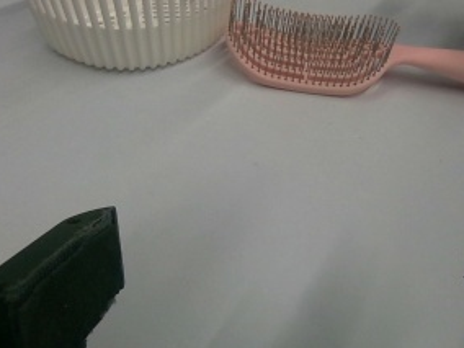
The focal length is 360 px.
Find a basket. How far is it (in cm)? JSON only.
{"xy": [116, 35], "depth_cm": 21.5}
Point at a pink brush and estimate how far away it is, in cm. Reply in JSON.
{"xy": [327, 54], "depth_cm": 26.5}
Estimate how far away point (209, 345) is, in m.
0.139
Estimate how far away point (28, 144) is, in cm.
19.2
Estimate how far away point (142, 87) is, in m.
0.233
